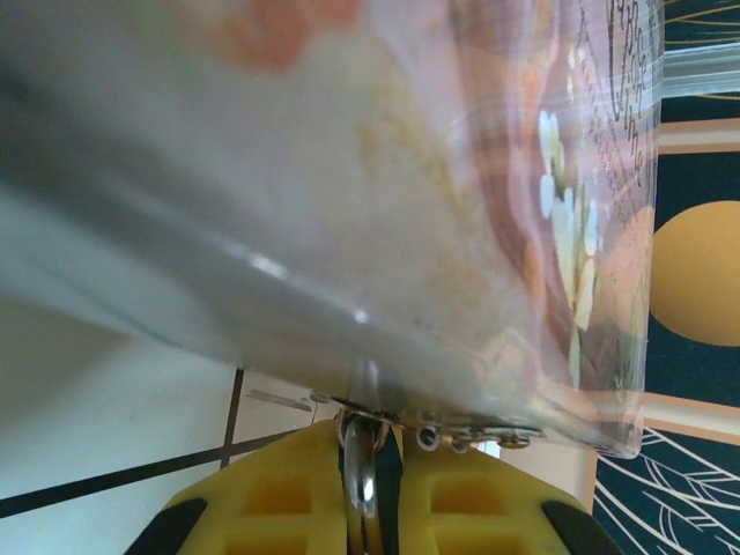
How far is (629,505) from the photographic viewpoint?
0.552m

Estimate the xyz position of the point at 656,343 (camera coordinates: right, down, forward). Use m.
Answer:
(0.360, 0.080, 0.566)

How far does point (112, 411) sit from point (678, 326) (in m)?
0.631

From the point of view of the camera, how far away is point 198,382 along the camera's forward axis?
134 mm

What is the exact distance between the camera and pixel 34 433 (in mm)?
96

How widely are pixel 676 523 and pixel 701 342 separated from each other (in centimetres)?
21.3

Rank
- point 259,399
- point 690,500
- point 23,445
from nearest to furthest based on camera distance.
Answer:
point 23,445 → point 259,399 → point 690,500

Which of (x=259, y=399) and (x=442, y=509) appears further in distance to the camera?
(x=259, y=399)

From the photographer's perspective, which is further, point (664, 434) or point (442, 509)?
point (664, 434)

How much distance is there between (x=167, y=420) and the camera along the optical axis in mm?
125

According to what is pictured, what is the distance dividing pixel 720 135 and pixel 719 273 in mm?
174

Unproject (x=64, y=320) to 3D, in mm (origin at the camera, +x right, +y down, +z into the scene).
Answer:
(-66, 9, 99)

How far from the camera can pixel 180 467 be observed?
0.131 metres

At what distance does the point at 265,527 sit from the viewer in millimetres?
58

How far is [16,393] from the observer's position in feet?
0.302

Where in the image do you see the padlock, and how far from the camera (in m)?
(364, 468), 0.072 m

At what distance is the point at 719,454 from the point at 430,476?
627 millimetres

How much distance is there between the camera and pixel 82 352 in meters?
0.103
